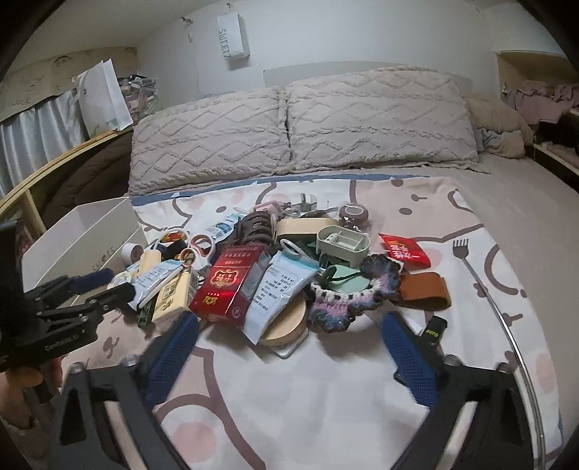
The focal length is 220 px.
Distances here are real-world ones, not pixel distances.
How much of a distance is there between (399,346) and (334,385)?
0.102 m

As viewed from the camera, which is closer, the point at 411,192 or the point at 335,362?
the point at 335,362

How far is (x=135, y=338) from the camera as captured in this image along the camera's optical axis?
215mm

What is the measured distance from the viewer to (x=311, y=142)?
65.4 cm

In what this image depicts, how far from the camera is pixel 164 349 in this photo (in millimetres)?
70

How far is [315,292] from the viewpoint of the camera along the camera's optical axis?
0.200m

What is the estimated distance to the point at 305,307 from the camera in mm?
200

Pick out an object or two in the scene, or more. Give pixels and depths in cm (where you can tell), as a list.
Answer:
- matt brown leather strap (427, 290): 19.7 cm
- rough crocheted yarn coaster (347, 301): 17.7 cm
- thin polished metal rod (504, 325)
- smooth wooden disc (285, 322): 19.0 cm
- printed bedsheet (307, 399): 14.5 cm

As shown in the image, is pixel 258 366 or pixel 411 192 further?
pixel 411 192

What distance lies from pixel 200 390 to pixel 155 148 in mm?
834

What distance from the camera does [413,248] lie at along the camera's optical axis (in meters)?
0.263

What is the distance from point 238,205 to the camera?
1.485ft

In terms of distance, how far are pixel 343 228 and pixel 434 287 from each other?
0.131 m

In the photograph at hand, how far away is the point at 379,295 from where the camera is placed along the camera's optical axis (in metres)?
0.165

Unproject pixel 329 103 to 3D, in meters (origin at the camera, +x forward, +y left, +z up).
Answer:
(0.636, -0.129, 0.430)

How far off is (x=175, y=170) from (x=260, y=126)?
1.061 feet

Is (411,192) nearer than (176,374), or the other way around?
(176,374)

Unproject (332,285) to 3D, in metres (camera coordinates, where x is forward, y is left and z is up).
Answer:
(0.225, -0.045, -0.052)
